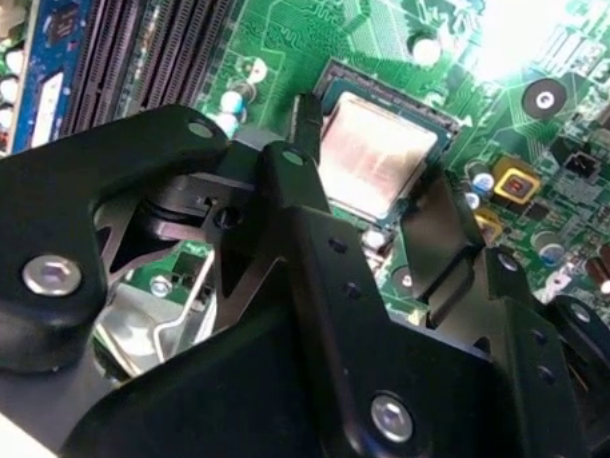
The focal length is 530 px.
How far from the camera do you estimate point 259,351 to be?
0.236 ft

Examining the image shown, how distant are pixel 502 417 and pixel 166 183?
0.07m

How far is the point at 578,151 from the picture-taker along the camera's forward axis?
0.14 metres

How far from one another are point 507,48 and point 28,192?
4.68 inches

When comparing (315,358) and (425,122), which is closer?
(315,358)

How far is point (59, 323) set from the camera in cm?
6.4

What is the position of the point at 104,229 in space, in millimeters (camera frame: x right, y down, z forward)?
(-34, 0, 92)

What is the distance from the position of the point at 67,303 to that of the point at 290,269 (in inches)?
1.30

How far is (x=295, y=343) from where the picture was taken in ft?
0.25

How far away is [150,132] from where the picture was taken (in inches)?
3.89

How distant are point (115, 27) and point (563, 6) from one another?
0.380 feet

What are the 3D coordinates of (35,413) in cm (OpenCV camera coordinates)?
(-3.1, 2.1, 6.4)

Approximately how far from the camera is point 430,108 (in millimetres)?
146

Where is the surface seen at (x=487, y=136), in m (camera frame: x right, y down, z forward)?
(0.054, -0.027, 0.151)

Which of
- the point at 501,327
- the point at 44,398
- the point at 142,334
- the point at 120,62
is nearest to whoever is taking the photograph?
the point at 44,398

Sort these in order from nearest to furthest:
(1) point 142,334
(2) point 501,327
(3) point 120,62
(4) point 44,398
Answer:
(4) point 44,398 < (2) point 501,327 < (3) point 120,62 < (1) point 142,334

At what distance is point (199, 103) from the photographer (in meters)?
0.15

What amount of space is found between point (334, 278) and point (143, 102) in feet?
0.31

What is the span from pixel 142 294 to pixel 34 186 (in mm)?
138

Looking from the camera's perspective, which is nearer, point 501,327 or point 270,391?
point 270,391

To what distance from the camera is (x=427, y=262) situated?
13.7 centimetres

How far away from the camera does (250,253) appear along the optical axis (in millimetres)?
106

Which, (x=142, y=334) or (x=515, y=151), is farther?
(x=142, y=334)
